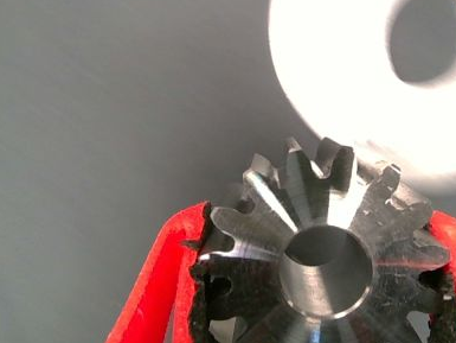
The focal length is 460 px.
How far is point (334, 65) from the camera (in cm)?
21.0
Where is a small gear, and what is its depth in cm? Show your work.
Location: (331, 251)
Edge pixels: (210, 240), (437, 297)
Size in the image = sqrt((437 - 210)**2 + (297 - 240)**2) = 234 px
Real size ~ 3.9 cm
Distance = focal length * real size / size in the image = 460 * 3.9 / 234 = 7.7 cm
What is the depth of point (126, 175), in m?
0.20
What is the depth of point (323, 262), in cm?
7.9
